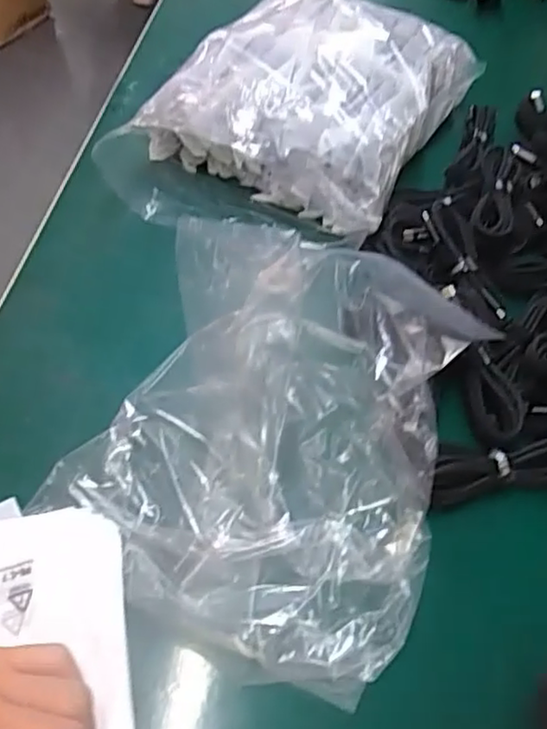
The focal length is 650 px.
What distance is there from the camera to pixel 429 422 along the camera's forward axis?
0.38 m

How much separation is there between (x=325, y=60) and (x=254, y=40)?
0.07 meters

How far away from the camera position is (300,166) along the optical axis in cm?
47.2

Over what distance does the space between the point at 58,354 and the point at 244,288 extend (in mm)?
146

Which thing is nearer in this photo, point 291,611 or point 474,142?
point 291,611

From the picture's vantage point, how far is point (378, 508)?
0.38m

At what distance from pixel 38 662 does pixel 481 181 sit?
0.45 meters

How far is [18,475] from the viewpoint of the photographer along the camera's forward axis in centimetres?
39.0

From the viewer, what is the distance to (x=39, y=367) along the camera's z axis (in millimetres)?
436

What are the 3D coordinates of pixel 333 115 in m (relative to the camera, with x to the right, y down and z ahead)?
(0.045, -0.183, 0.475)

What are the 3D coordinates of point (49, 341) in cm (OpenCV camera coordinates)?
(-14.8, -1.5, 44.7)

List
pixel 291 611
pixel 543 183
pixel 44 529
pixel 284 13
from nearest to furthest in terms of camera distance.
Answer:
pixel 291 611 < pixel 44 529 < pixel 543 183 < pixel 284 13

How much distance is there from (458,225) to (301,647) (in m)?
0.32

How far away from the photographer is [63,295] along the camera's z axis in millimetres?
468

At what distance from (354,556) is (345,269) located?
166 mm

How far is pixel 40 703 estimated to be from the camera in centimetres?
27.1

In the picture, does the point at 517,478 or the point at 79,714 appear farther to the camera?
the point at 517,478

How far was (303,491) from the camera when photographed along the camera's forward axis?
386 mm

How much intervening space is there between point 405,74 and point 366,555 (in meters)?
0.37

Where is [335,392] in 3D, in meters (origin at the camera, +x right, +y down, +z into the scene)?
(0.043, 0.019, 0.430)

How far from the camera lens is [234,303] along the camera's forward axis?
0.38 metres

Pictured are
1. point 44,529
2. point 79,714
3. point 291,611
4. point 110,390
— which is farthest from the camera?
point 110,390

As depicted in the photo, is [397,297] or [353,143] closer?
[397,297]
